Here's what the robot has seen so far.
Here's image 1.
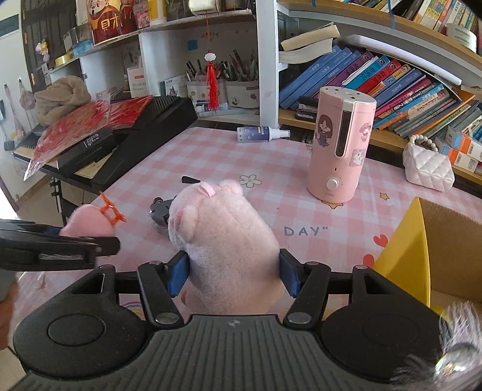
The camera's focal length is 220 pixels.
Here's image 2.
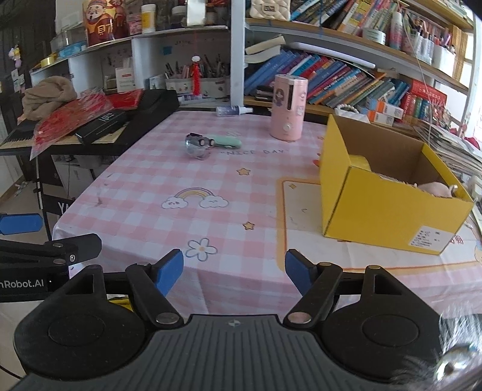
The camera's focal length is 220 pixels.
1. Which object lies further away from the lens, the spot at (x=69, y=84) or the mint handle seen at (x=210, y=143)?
The spot at (x=69, y=84).
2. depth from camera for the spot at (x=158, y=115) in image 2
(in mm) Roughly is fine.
Somewhere near 648 millimeters.
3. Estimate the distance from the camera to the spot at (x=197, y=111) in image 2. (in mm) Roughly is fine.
I'd estimate 733 millimeters.
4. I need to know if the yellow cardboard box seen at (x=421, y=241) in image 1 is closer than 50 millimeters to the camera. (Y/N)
N.
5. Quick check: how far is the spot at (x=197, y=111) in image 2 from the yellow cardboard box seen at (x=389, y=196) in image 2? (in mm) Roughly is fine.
It's about 664 millimeters.
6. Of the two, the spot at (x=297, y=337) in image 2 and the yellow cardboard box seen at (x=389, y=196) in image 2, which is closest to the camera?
Going with the spot at (x=297, y=337) in image 2.
